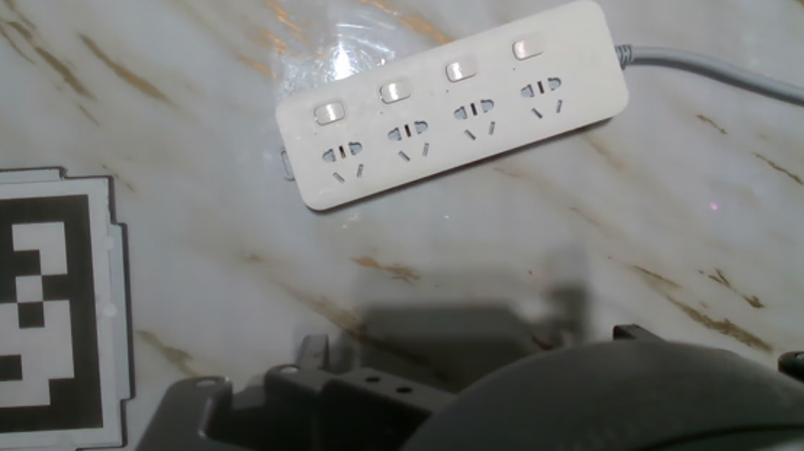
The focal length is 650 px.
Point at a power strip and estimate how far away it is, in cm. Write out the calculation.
Pixel: (502, 89)
Edge pixels: (289, 160), (614, 52)
Size in the image = √((614 − 289)² + (160 − 52)²) = 342 px
Real size ≈ 20.6 cm
Depth = focal length × real size ÷ size in the image = 650 × 20.6 ÷ 342 = 39.2 cm
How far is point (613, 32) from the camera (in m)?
0.423
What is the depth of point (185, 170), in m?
0.428
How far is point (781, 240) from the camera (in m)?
0.426
